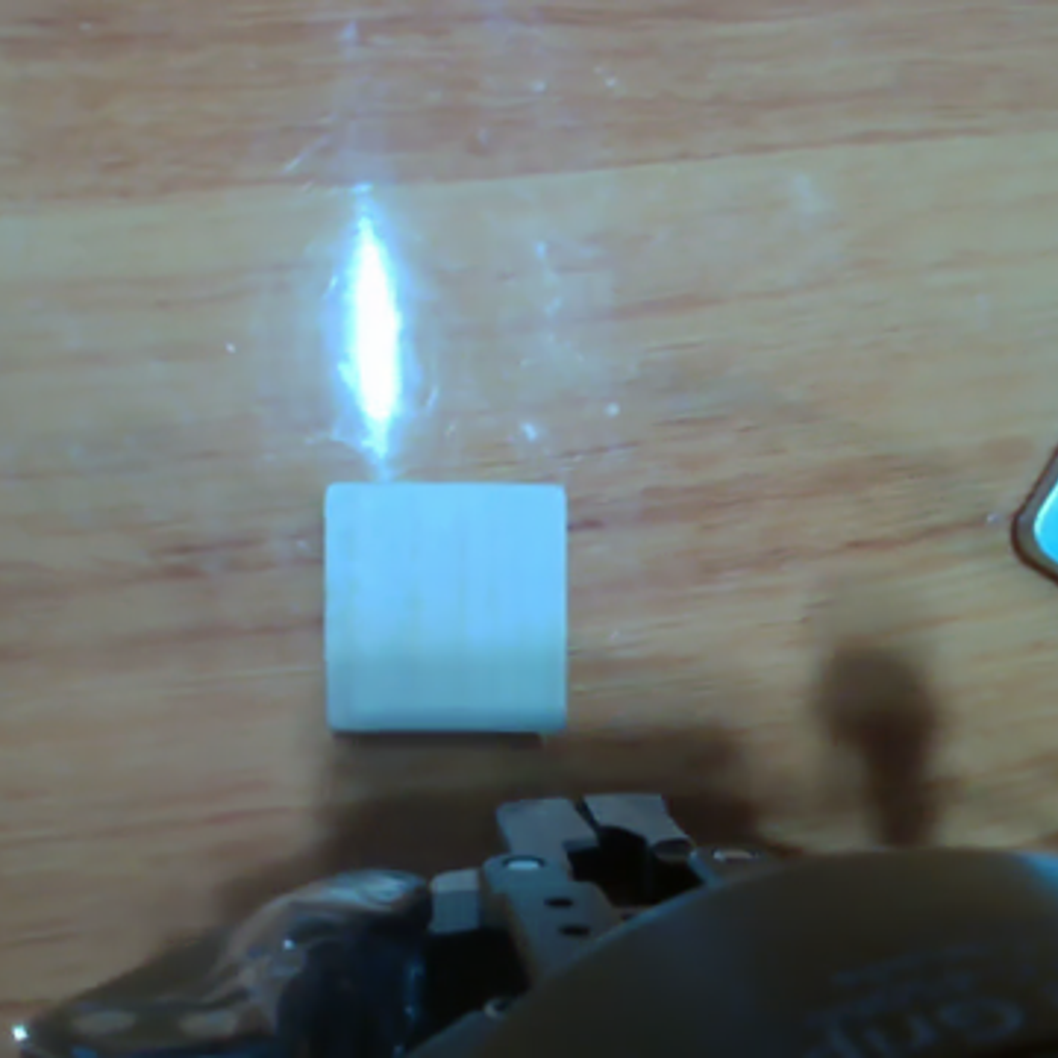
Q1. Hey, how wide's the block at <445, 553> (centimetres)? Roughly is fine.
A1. 5

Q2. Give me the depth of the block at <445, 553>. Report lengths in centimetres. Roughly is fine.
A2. 27

